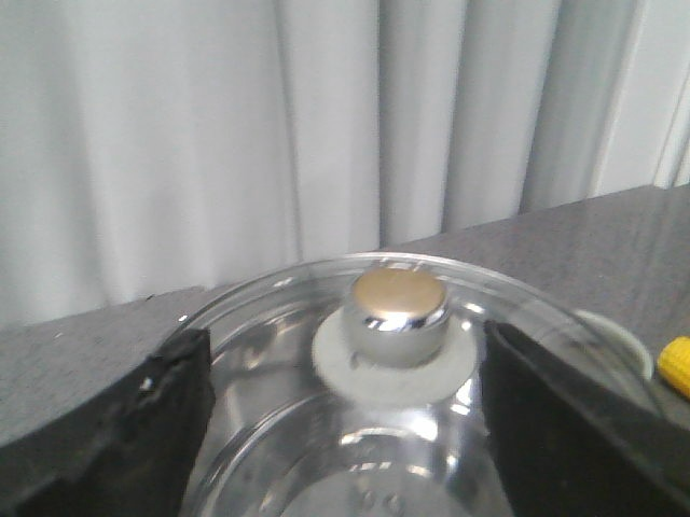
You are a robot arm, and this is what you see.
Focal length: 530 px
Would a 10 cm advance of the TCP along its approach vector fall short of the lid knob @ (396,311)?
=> nope
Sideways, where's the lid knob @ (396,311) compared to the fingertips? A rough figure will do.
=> right: 2 cm
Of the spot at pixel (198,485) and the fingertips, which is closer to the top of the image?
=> the fingertips
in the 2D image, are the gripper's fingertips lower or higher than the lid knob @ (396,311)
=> lower
